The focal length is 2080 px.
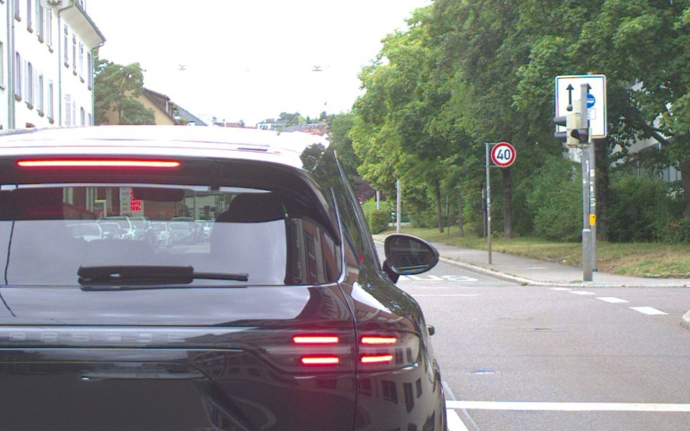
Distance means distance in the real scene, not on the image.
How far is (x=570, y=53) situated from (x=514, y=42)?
507 inches

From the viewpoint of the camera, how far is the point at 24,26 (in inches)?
3008

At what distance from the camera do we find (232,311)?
5.36 meters

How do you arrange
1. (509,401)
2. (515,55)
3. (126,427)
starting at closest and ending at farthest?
(126,427) → (509,401) → (515,55)

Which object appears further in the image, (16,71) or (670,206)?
(16,71)

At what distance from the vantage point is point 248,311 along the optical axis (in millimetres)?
5312

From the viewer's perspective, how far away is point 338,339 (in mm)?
5396

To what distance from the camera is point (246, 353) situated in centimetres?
534

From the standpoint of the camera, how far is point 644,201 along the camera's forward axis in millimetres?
60966

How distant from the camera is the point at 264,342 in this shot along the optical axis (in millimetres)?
5309

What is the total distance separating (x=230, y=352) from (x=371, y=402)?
15.2 inches

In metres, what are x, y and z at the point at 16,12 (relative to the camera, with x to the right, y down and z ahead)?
(-11.77, -7.22, 74.13)

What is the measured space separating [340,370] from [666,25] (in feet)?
118

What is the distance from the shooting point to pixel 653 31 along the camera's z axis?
134ft

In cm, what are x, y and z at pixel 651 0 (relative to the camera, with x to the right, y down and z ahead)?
(619, -432, 4190)

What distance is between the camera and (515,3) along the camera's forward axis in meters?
53.7

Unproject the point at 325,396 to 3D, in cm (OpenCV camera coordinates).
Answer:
(-5, 46, 536)

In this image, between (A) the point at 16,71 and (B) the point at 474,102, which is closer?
(B) the point at 474,102

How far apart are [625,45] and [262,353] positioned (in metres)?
37.7

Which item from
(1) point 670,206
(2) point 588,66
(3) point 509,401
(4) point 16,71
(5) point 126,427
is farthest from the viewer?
(4) point 16,71

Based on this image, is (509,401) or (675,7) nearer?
(509,401)

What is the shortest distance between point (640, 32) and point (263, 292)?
1438 inches

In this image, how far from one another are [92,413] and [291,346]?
0.53m
